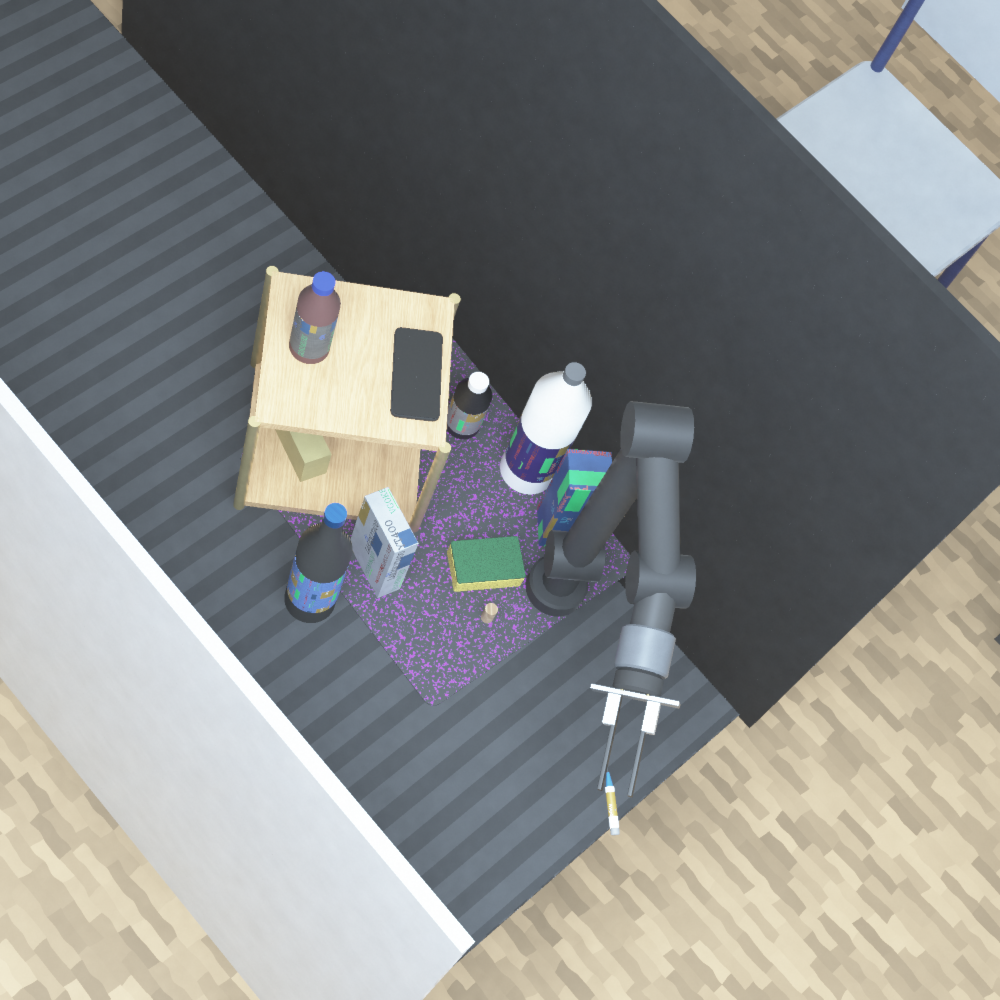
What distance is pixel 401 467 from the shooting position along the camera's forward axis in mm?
2791

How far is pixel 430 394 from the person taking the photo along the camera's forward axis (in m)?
2.555

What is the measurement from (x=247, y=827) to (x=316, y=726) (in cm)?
18.7

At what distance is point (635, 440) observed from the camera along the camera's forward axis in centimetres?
224.3

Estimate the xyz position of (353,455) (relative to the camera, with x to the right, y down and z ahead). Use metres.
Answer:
(-0.224, -0.068, 2.783)

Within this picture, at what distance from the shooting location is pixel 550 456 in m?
2.719

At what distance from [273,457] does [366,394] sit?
27.5 cm

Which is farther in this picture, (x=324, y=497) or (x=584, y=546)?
(x=324, y=497)

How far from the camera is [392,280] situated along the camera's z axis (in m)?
3.583

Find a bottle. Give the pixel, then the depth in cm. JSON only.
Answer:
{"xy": [546, 429], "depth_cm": 265.0}

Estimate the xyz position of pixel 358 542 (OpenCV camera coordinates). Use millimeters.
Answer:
(-209, 63, 2688)

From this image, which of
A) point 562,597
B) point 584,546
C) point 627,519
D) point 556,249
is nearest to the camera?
point 584,546

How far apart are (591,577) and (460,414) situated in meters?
0.342

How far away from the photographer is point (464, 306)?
11.232ft

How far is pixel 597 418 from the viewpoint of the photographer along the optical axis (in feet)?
10.776

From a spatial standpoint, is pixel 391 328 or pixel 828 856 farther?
pixel 828 856

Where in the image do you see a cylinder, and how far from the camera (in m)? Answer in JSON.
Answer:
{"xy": [489, 613], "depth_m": 2.695}

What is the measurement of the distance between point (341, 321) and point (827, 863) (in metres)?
1.506

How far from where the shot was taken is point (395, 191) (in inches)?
133.01
